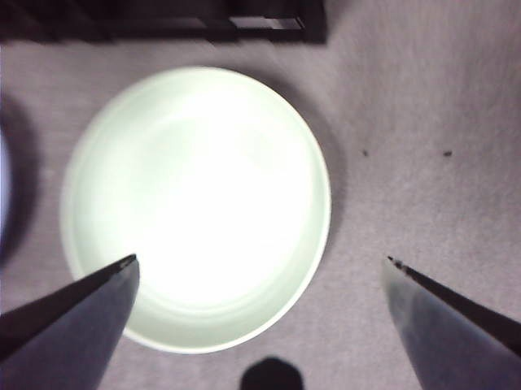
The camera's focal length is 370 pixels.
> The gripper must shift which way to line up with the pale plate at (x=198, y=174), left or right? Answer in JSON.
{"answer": "left"}
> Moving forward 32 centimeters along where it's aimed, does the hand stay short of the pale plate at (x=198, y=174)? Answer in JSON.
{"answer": false}
